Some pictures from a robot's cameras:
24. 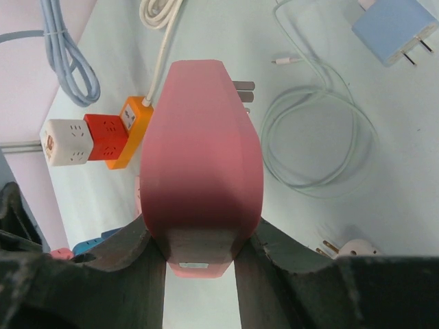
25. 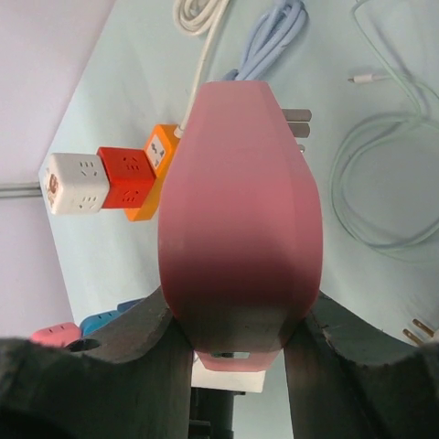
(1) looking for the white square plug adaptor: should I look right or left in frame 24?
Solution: left
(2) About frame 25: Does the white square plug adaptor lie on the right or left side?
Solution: left
